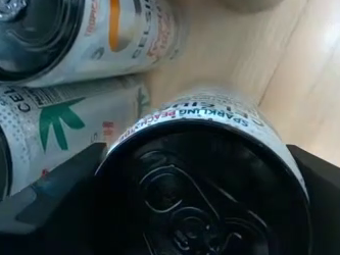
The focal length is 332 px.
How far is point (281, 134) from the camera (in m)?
0.277
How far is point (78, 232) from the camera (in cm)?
7.7
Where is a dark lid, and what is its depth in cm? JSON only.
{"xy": [198, 182], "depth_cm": 7.6}
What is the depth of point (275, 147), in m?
0.077
